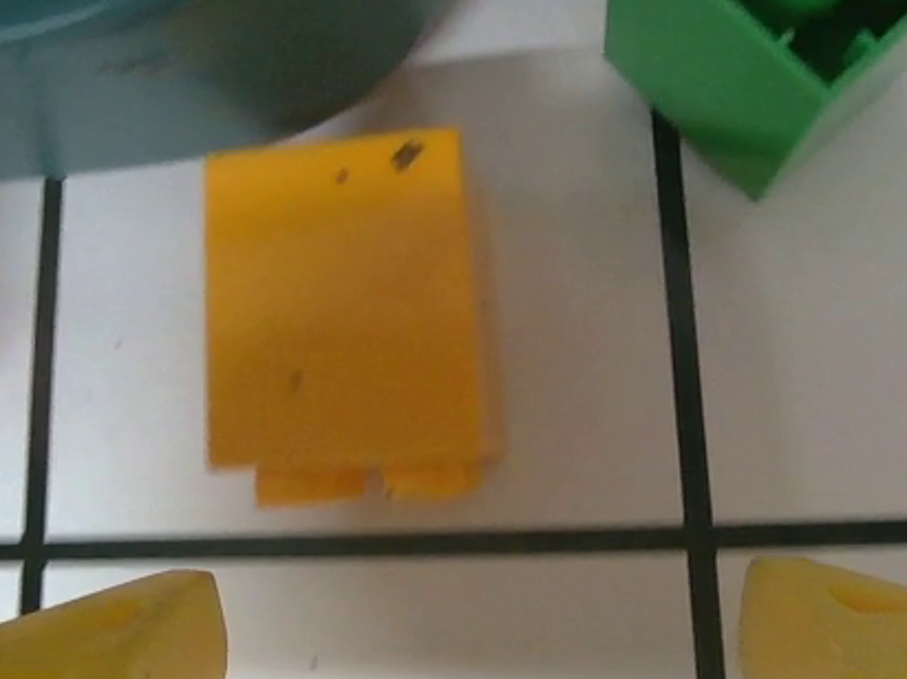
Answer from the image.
The yellow brick at (349, 331) is the target; the vertical direction the green brick at (755, 45) needs to travel in the image is down.
Moving the green brick at (755, 45) over to the yellow brick at (349, 331) requires a horizontal shift in the frame to the left.
